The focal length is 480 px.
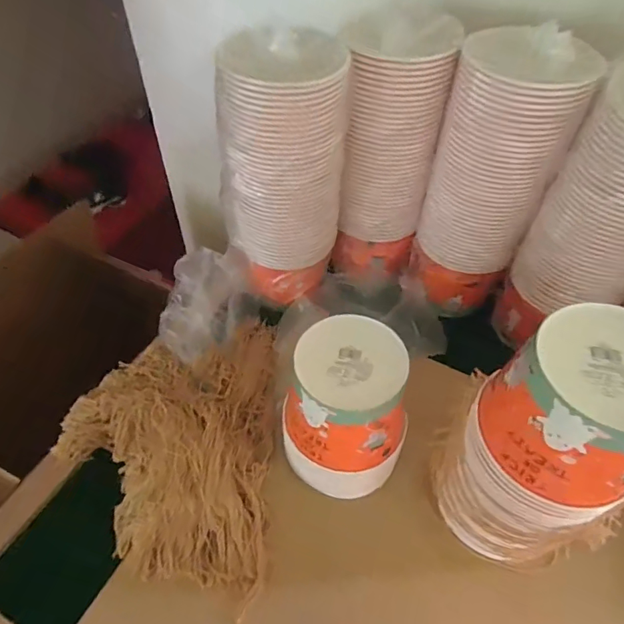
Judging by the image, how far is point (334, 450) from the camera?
1.847 feet

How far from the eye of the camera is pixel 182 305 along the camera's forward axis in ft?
2.51

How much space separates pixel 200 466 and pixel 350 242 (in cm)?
43.8

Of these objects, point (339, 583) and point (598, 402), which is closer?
point (598, 402)

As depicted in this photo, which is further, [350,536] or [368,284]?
[368,284]

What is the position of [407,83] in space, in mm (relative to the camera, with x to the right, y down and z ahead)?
(123, -293, 614)

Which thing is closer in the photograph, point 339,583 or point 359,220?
point 339,583

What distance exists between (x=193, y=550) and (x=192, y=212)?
0.94 m

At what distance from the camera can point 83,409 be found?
706mm

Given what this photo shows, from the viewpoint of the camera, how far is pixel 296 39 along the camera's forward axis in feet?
1.87

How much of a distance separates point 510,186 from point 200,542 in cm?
61.0

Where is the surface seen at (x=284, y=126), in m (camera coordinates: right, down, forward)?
(-0.034, -0.226, 0.582)

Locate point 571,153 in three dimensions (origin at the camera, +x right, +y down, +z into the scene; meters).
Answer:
(0.324, -0.197, 0.596)

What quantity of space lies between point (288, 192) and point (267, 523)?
17.66 inches

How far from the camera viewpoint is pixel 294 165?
62.1 cm

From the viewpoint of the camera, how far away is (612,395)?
1.311ft

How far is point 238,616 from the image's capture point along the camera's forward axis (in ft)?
1.92

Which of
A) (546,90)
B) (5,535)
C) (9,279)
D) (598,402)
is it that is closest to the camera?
(598,402)

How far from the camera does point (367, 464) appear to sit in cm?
58.1

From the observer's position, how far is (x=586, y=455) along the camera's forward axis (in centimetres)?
40.0

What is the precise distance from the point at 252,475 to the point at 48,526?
287 millimetres

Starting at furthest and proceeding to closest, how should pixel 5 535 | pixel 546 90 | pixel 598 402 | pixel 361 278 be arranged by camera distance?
pixel 361 278, pixel 5 535, pixel 546 90, pixel 598 402

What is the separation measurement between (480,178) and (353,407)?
360 mm
